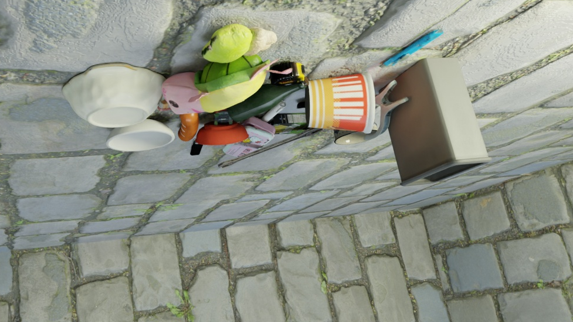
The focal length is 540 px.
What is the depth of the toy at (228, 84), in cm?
92.5
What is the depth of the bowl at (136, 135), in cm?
118.4
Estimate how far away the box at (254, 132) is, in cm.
132.8
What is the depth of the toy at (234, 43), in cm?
84.0
